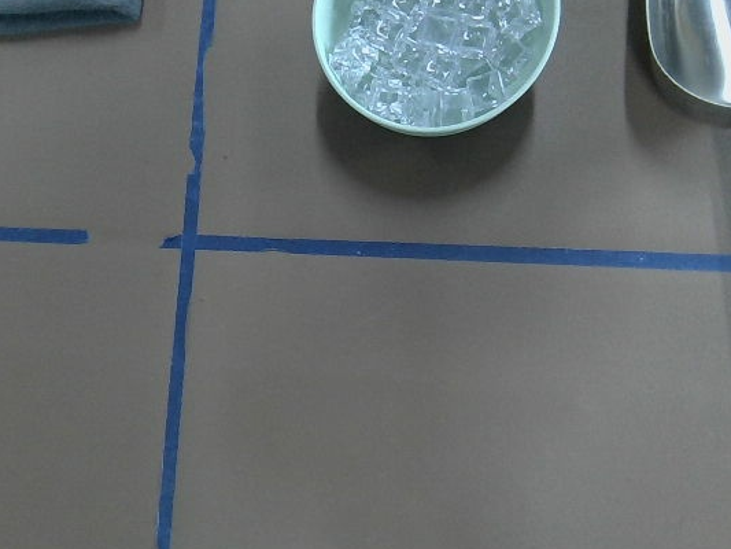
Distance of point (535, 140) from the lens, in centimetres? The depth is 39.5 cm.
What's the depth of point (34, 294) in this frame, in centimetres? The camera is 42.6 cm from point (34, 294).
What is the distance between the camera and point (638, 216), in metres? That's 0.384 m.
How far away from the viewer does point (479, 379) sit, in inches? The depth is 15.3 in.
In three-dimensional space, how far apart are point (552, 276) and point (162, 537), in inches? Estimated: 11.6 in.
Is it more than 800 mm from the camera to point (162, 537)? no
